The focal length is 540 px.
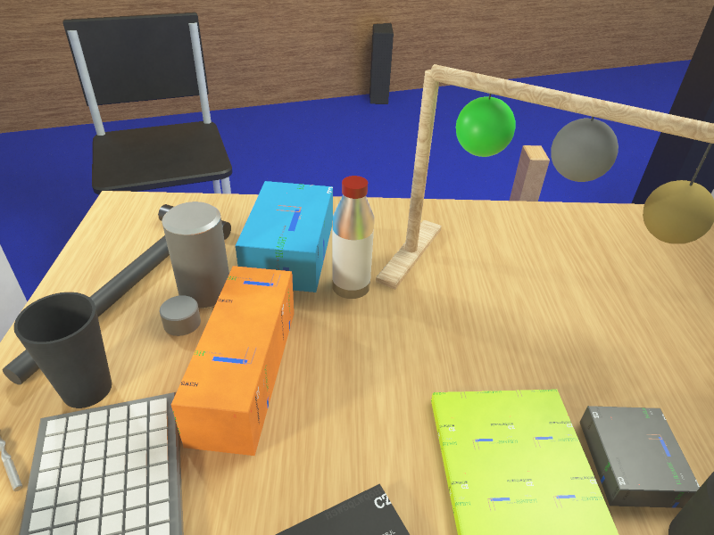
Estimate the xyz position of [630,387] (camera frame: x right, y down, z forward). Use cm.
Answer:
(30.8, 13.5, 61.3)

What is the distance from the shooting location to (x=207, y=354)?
0.537 meters

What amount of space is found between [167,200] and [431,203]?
16.86 inches

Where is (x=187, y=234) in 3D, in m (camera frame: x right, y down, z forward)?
(-0.189, -0.036, 0.610)

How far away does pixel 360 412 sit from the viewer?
574 millimetres

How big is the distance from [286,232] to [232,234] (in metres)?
0.140

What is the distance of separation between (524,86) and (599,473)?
39.8cm

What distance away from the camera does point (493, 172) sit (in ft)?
9.202

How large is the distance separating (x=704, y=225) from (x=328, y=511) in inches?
18.03

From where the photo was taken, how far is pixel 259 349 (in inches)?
21.40

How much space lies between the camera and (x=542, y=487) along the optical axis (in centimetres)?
50.1

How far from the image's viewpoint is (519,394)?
58.2 cm

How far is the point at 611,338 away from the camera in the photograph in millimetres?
672

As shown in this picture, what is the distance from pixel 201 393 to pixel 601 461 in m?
0.384

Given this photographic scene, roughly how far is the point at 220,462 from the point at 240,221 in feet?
1.342

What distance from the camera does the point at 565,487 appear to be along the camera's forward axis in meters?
0.502

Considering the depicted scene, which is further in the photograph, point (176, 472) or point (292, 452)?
point (292, 452)

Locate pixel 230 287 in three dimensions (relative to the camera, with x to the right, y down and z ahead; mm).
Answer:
(-142, 23, 614)

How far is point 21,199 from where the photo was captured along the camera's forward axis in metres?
2.460

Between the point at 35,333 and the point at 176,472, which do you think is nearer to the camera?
the point at 176,472

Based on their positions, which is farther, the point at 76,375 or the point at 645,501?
the point at 76,375
